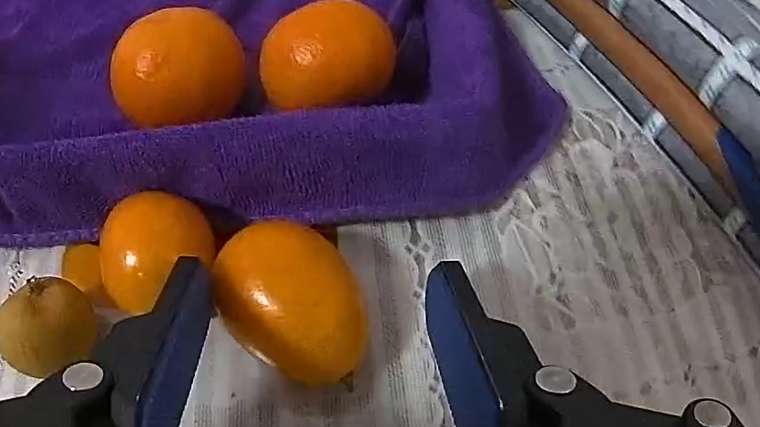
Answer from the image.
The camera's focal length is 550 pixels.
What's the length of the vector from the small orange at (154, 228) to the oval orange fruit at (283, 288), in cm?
3.6

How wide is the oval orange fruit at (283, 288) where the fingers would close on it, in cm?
4.0

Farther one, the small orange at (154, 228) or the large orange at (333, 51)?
large orange

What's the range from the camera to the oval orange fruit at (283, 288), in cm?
11.3

